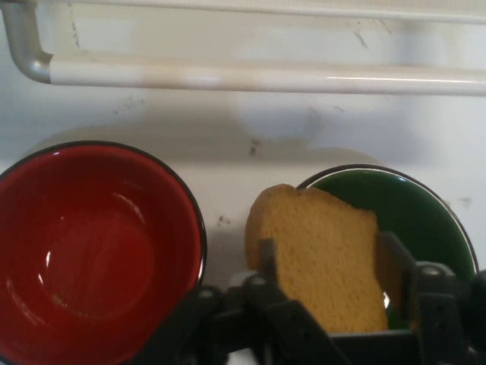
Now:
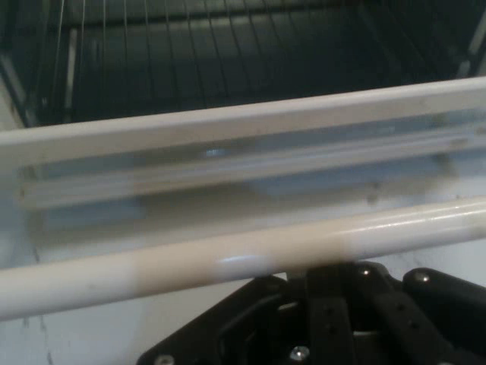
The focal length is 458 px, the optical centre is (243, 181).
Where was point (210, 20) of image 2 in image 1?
out of view
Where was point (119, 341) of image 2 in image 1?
[130, 31]
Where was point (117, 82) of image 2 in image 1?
out of view
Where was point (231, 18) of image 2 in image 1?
out of view
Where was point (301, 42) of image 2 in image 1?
out of view
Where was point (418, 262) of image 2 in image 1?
[381, 24]
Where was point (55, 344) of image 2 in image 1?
[78, 22]
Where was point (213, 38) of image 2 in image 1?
out of view
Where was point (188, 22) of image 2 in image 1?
out of view
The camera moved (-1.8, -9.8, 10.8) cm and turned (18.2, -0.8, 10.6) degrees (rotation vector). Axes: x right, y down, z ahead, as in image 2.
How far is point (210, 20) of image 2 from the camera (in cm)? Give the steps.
Match in image 1: out of view, so can't triangulate
Depth ≈ 57.0 cm
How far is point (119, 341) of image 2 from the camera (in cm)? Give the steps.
Match in image 1: (130, 31)
Lens distortion: small
Corrected for the turn = (130, 31) rotated by (-18.2, 0.8, -10.6) degrees = (130, 202)
Parallax in y = 202 − 341 = -139 px
Pixels from centre = 202 − 181 = 21 px
Depth = (focal length × move down − pixels from centre × move ahead) ÷ parallax = (458 × (-9.8) − 21 × 10.8) ÷ (-139) = (-4488.4 − 226.8) ÷ (-139) = -4715.2 ÷ (-139) = 33.9 cm
